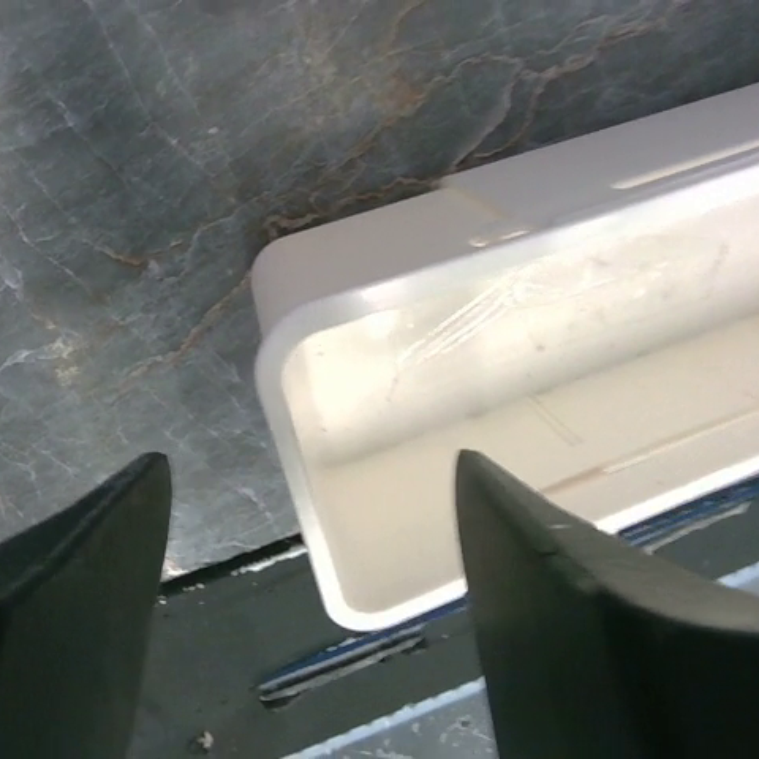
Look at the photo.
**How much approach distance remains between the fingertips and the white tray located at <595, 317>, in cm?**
7.9 centimetres

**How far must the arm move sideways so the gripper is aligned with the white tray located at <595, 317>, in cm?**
9.4 centimetres to the right

